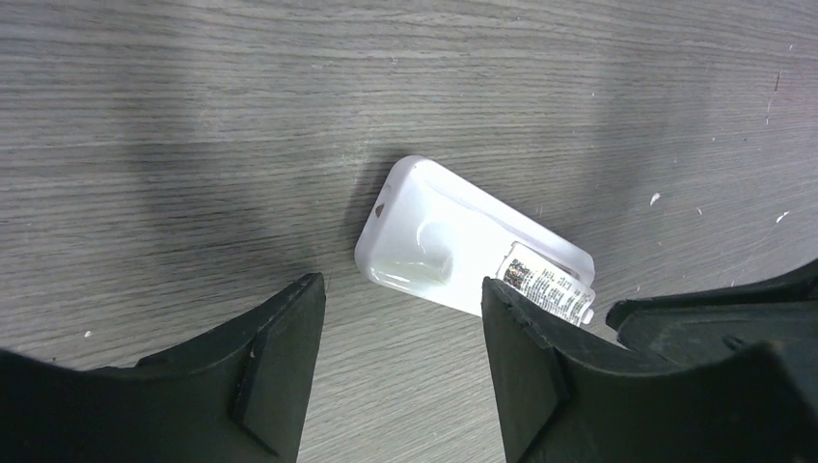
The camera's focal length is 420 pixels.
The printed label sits 2.4 inches from the gripper's fingertips.
